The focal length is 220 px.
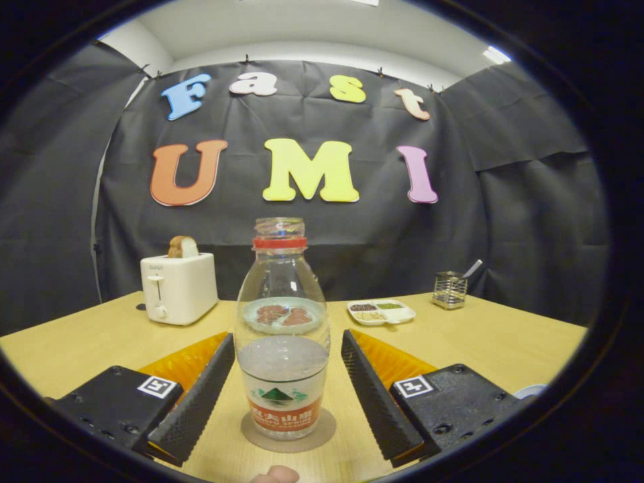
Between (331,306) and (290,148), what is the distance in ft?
2.11

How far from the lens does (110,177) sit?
55.1cm

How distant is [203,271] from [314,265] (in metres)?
0.37

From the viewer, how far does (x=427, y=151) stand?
88.7 centimetres

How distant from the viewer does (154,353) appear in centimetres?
22.3

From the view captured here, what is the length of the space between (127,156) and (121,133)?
7.63 inches

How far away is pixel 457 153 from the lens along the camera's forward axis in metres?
0.93

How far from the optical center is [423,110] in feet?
3.04

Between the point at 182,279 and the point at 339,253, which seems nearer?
the point at 182,279

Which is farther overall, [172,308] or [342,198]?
[342,198]

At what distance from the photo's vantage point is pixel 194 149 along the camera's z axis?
2.219ft

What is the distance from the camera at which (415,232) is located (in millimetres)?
834

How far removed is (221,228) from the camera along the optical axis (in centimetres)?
66.5

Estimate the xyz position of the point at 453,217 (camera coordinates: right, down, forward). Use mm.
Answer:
(623, -134, 892)

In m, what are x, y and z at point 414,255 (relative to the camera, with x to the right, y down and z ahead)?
(0.376, 0.062, 0.828)

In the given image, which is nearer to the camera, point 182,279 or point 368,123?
point 182,279

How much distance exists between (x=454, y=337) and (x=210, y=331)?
1.632ft
